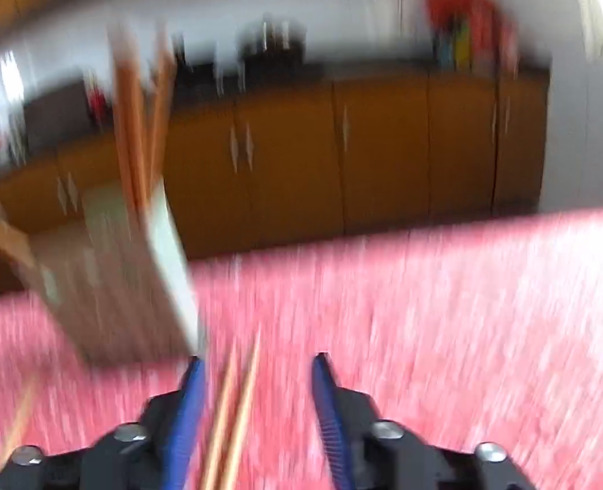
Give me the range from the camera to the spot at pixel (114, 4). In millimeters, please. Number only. 1383
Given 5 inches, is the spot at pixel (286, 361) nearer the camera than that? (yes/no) No
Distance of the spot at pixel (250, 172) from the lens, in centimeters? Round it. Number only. 140
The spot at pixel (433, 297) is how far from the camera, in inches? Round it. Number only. 14
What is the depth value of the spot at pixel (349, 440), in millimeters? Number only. 75
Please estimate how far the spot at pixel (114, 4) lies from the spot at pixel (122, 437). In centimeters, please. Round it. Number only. 211
